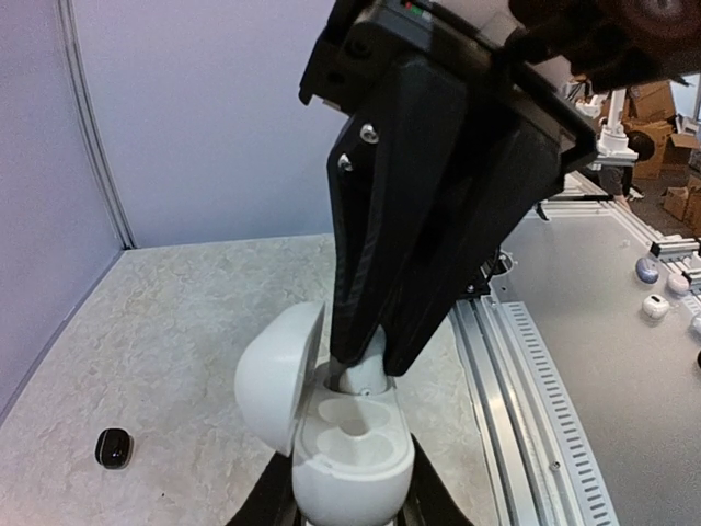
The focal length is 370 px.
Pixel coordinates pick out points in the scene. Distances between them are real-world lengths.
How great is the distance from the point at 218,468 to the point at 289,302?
297 mm

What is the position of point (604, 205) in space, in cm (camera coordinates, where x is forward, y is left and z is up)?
(81.1, -67.2, 13.9)

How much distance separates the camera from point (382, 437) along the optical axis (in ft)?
0.23

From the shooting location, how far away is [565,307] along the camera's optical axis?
52.7cm

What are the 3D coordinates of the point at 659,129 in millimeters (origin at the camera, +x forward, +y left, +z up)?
(2728, -3206, 1319)

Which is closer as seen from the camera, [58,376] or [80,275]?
[58,376]

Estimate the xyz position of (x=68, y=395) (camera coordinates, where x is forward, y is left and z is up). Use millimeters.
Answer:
(438, 431, -211)

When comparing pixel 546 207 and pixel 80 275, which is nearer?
pixel 80 275

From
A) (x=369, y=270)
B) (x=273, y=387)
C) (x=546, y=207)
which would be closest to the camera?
(x=273, y=387)

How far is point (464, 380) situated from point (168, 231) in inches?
29.81

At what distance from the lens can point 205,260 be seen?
735mm

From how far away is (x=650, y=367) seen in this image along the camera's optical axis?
39.4 centimetres

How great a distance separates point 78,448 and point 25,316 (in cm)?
31.2

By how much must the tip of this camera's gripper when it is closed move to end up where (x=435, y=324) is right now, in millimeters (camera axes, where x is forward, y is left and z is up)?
(2, -23, 35)

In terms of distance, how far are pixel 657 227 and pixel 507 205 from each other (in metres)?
3.12

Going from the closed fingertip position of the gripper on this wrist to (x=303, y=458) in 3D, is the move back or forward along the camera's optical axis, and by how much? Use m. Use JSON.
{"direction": "back", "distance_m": 0.029}

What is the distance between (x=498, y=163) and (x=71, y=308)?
0.84 meters

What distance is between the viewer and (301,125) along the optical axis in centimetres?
72.0

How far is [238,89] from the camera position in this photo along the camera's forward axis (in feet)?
2.22

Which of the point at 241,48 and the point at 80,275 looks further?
the point at 80,275

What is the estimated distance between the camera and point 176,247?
796mm

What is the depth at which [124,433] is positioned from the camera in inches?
14.75

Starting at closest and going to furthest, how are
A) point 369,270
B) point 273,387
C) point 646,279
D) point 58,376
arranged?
1. point 273,387
2. point 369,270
3. point 58,376
4. point 646,279

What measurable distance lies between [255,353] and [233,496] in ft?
1.18

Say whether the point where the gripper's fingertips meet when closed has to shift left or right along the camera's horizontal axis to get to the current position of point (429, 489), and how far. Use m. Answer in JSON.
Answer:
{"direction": "right", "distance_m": 0.016}

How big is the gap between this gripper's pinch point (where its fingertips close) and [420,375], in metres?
0.39

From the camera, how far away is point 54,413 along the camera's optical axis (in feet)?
1.33
